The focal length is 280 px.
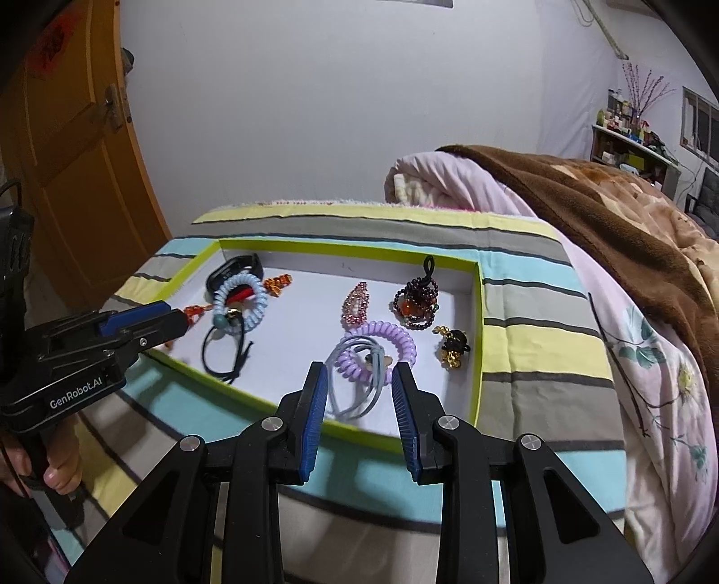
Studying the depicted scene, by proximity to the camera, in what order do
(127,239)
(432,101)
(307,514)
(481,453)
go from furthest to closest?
(432,101), (127,239), (307,514), (481,453)

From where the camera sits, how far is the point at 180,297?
0.244 metres

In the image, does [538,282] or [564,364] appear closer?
[564,364]

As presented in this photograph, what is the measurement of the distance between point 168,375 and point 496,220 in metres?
0.395

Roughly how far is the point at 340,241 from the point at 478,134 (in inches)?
52.87

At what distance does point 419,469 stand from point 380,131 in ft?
4.313

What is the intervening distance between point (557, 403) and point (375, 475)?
0.124 m

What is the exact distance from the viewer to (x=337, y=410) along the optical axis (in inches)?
6.29

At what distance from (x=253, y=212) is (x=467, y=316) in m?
0.357

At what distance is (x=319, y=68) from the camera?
2.748 ft

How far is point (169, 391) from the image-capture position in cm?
17.6

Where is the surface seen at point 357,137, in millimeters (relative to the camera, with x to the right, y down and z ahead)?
(3, -737, 1088)

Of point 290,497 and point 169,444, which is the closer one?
point 290,497

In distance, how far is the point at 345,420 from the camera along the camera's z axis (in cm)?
15.4

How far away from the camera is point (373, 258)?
0.779 ft

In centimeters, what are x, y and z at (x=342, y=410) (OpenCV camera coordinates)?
(-0.9, 6.6, 15.9)

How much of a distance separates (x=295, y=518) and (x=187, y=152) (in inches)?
53.41

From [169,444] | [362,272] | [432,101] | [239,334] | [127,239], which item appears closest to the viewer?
[169,444]

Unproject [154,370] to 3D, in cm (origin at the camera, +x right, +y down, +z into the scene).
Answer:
(-17.9, 6.1, 19.1)

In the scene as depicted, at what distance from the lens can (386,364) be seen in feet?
0.589

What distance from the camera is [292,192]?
1201mm

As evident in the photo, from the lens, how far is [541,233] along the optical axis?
0.286 meters

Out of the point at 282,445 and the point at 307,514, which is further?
the point at 307,514
